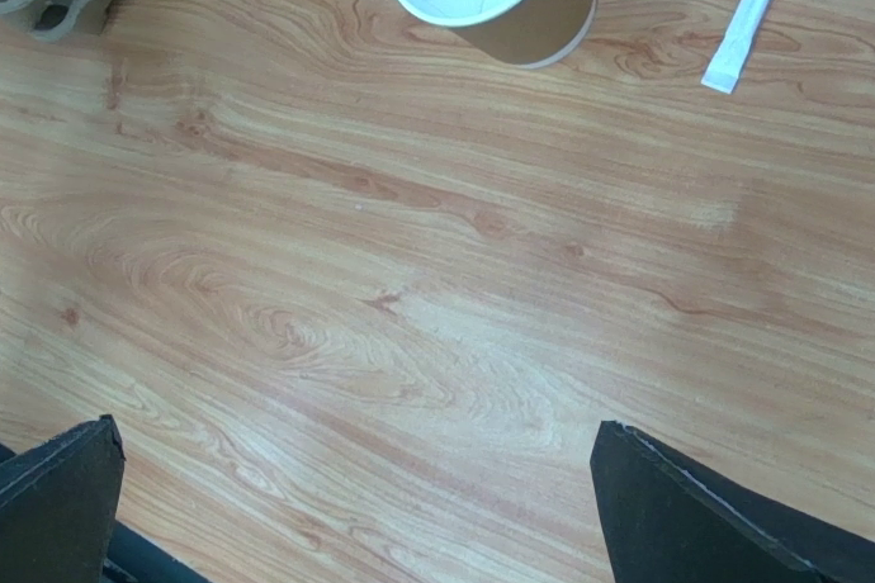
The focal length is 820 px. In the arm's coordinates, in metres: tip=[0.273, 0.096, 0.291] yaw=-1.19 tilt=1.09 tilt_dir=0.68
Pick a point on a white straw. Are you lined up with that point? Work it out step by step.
White straw: pixel (731, 56)
Spot straight below the gripper: (642, 442)
Error right in the image ≈ 0.049 m
Error up in the image ≈ 0.180 m
Image right, in the arm's axes = (cos(yaw), sin(yaw)) = (cos(-1.19), sin(-1.19)) = (0.372, -0.928)
Image up, in the arm's axes = (-sin(yaw), cos(yaw)) = (0.928, 0.372)
Move = error right · image right + error up · image up = 0.049 · (0.372, -0.928) + 0.180 · (0.928, 0.372) = (0.185, 0.021) m
New position = tip + move = (0.273, 0.096) + (0.185, 0.021) = (0.458, 0.117) m
Distance to move = √(0.185² + 0.021²) = 0.186 m
Lined up (within 0.02 m)? 0.186 ≥ 0.02, so no
